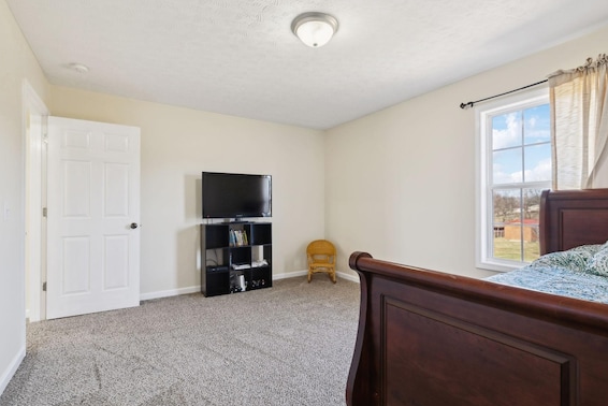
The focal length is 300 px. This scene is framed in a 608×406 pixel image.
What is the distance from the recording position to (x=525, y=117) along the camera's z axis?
287 centimetres

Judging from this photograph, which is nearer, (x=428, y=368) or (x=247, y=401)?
(x=428, y=368)

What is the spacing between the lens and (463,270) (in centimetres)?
320

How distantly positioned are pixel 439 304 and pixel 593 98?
2.41 meters

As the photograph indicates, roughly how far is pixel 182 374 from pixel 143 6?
2.53m

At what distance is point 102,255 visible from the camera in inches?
133

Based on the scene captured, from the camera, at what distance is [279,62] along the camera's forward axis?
2.87 m

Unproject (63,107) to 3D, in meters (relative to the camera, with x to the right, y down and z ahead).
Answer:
(-2.70, -1.07, 3.47)

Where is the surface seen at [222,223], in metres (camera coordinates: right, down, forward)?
(-1.09, 0.29, 4.09)

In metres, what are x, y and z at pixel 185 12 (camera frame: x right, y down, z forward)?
(-0.82, -1.32, 2.15)

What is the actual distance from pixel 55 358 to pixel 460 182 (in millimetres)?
3980

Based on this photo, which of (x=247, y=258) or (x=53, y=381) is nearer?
(x=53, y=381)

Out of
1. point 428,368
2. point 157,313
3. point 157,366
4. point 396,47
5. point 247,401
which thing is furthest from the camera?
point 157,313

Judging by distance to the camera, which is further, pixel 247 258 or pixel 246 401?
pixel 247 258

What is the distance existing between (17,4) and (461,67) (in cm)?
354

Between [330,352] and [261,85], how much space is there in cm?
277

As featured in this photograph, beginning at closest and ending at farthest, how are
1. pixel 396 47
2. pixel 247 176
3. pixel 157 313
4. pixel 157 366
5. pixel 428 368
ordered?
pixel 428 368 < pixel 157 366 < pixel 396 47 < pixel 157 313 < pixel 247 176

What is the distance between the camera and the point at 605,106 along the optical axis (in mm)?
2223

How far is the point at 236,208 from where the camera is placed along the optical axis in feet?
13.8

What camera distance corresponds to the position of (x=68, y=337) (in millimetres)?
2686

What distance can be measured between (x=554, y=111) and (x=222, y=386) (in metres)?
3.29

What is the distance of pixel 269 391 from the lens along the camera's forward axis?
1.89 metres

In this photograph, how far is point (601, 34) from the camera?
90.7 inches
